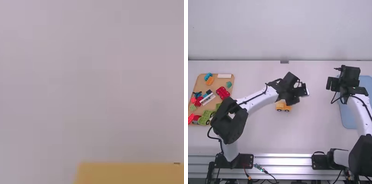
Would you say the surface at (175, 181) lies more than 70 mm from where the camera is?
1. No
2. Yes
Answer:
2
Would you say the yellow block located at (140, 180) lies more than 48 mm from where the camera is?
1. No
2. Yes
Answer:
2
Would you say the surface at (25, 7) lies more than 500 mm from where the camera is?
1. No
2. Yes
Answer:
1
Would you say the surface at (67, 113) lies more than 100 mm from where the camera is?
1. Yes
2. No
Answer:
1
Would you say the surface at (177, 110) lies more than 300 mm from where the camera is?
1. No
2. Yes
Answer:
1
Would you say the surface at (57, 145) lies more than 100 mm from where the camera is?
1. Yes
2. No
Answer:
1
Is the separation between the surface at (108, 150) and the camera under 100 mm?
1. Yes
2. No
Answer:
2
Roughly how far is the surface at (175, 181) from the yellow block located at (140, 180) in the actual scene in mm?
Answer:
8 mm.
